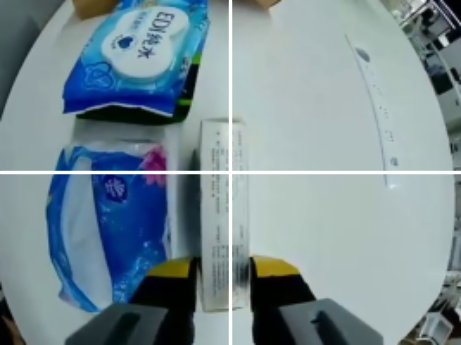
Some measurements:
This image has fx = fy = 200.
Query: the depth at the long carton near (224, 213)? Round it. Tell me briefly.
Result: The camera is 11 cm from the long carton near (224, 213).
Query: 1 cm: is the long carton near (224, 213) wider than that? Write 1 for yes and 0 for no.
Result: 1
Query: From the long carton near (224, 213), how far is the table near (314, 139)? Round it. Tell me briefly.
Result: The distance is about 14 cm.
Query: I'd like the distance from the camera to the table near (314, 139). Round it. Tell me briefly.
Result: It's roughly 19 cm from the lens.
